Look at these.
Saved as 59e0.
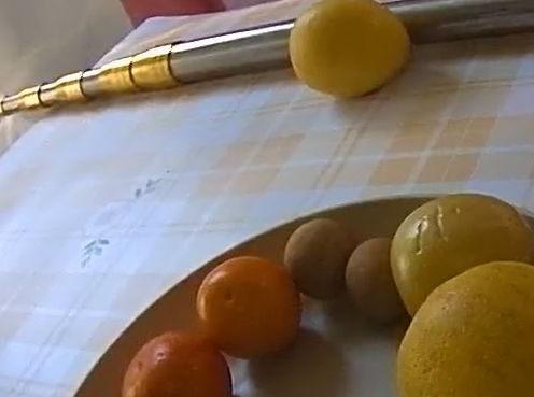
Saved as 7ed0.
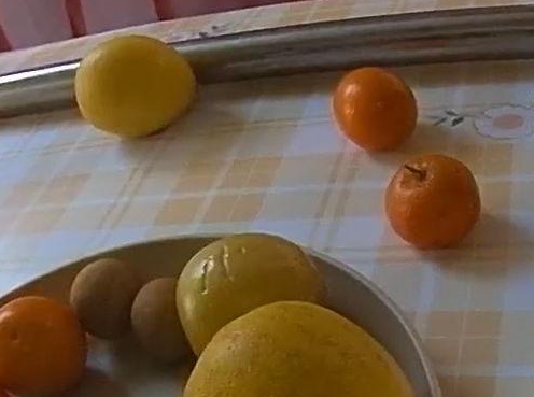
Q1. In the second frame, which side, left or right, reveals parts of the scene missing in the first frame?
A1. right

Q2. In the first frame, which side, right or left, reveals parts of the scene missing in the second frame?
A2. left

